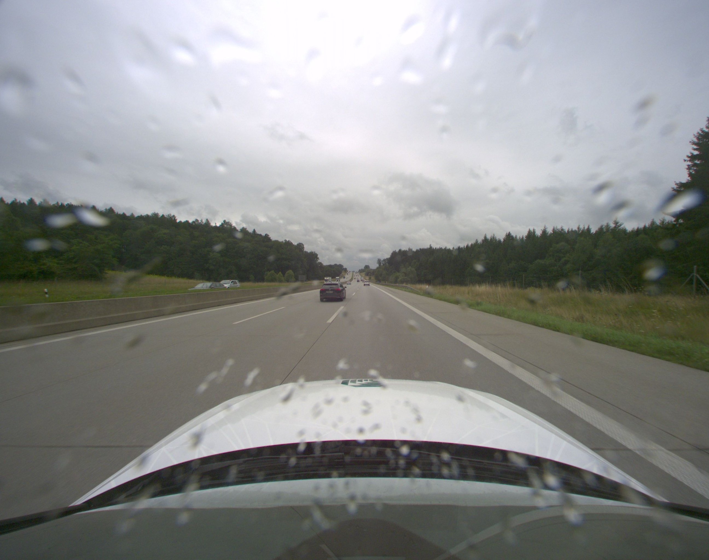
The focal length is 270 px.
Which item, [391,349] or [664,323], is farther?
[664,323]

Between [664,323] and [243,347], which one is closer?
[243,347]

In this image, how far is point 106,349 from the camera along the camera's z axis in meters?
6.19

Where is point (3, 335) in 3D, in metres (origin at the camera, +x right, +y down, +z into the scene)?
(-9.65, 1.53, 7.20)

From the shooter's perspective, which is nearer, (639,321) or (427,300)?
(639,321)

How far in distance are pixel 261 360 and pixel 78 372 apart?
3078 mm

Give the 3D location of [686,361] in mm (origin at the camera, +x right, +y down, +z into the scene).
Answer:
(5726, 1439, 4651)

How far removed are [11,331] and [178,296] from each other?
22.0 ft

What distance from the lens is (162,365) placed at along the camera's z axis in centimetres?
495

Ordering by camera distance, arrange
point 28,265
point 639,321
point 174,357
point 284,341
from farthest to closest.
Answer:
point 28,265 > point 639,321 > point 284,341 > point 174,357

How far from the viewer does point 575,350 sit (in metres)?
5.59

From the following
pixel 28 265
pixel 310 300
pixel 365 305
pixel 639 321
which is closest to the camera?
pixel 639 321

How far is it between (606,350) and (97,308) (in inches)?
606

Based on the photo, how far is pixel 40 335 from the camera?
26.1ft

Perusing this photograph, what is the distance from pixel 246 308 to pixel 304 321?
6.75 m

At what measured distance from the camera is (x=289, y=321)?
33.0 ft

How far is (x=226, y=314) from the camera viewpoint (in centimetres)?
1267

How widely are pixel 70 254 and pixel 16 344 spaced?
4947cm

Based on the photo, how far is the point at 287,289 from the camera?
33459mm

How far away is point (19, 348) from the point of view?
6403mm

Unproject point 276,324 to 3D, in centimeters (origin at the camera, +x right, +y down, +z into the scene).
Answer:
(-298, 162, 953)

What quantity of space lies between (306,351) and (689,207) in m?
50.7

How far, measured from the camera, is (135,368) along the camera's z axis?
4.72 metres
